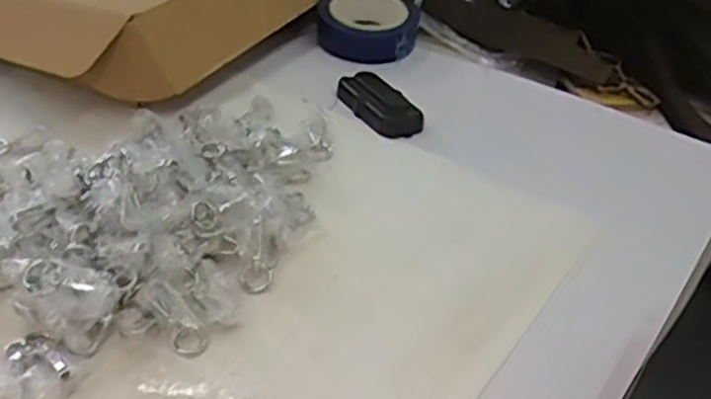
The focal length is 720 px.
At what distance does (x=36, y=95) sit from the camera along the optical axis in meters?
0.713

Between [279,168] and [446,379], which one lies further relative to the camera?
[279,168]

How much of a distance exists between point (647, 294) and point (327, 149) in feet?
1.434

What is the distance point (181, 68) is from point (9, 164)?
0.177m

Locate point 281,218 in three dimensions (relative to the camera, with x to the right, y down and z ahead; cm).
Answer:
(-5.5, 1.5, 54.1)

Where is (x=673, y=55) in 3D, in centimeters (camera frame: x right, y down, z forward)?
(36.1, -16.3, 81.3)

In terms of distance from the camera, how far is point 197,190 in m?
0.540

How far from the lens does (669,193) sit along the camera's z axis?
0.803 metres

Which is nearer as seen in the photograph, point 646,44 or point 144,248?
point 144,248

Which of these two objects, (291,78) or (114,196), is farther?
(291,78)

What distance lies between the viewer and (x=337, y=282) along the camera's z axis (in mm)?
521

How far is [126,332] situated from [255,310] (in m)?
0.085

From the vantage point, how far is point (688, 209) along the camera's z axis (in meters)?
0.800

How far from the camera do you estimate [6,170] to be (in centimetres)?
58.7

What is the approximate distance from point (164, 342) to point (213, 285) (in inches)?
1.95

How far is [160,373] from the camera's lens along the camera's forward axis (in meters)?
0.442

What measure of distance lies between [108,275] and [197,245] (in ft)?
0.223

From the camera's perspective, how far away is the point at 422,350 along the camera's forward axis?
1.507ft

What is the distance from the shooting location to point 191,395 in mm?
430

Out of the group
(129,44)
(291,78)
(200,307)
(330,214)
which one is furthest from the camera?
(291,78)

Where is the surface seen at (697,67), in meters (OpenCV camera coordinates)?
(0.386, -0.149, 0.811)

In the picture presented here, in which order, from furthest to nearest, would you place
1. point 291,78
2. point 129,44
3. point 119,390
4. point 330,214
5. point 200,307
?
point 291,78 > point 129,44 > point 330,214 > point 200,307 > point 119,390

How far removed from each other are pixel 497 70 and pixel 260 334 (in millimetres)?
470
